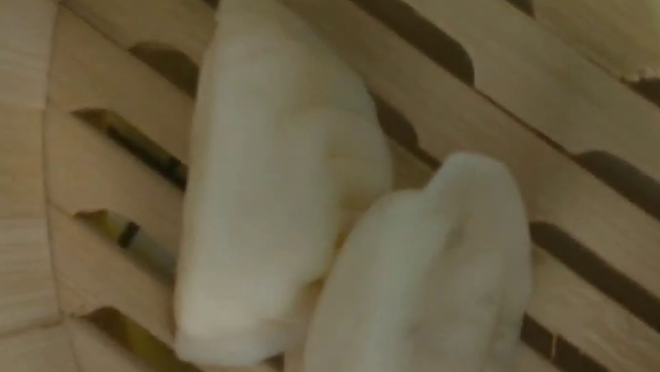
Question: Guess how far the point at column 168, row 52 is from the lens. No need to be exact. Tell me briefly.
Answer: I'd say 0.17m.

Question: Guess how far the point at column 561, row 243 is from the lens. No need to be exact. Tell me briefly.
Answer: I'd say 0.16m.

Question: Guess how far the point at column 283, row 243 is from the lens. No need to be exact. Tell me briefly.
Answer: I'd say 0.16m.

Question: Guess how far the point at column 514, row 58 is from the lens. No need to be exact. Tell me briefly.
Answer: I'd say 0.16m.

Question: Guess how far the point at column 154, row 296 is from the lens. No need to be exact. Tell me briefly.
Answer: I'd say 0.17m.

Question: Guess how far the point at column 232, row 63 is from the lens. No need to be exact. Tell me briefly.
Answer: I'd say 0.16m.

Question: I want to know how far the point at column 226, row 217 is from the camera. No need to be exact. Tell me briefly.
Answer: Approximately 0.15m.

